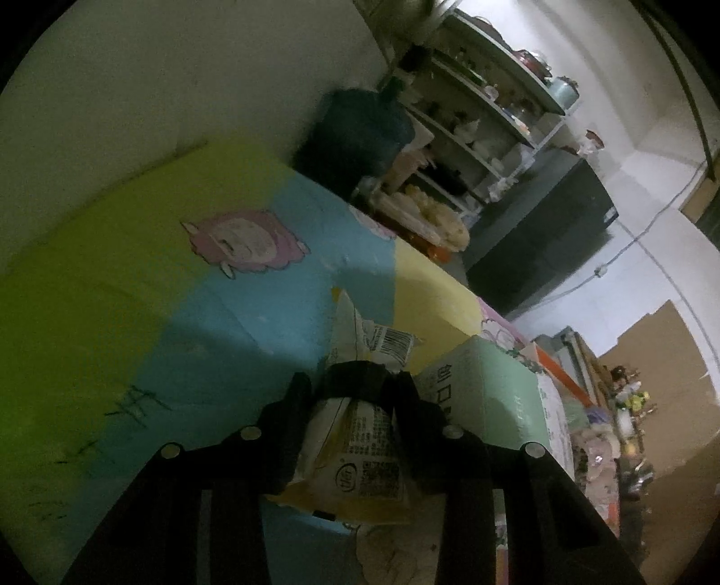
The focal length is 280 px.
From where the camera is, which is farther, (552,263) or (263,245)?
(552,263)

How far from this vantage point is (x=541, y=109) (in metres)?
1.271

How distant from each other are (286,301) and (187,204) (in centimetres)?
10.1

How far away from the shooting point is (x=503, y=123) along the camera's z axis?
1.346 m

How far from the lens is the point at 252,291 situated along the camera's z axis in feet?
0.480

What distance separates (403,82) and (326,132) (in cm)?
27.0

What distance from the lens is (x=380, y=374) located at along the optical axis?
117 millimetres

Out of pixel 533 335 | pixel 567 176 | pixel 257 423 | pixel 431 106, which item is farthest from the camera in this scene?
pixel 533 335

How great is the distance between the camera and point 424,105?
142.8 cm

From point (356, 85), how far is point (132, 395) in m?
1.113

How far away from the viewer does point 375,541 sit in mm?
88

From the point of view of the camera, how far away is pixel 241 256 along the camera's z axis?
0.156 meters

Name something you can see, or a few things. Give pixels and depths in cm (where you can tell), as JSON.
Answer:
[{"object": "yellow-and-white snack packet", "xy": [356, 455], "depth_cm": 8.9}, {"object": "dark water jug", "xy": [360, 131]}, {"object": "mint-green box", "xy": [491, 392]}, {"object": "colourful sheet", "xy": [135, 279], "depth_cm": 10.9}]

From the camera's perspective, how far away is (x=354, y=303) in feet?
0.603

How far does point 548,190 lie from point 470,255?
77.4 centimetres

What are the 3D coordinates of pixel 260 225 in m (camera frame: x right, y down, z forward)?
(-0.065, -0.058, 0.181)

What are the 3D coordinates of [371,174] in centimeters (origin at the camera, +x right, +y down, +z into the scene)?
(5.4, -39.7, 76.0)

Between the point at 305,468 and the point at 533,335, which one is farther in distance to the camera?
the point at 533,335
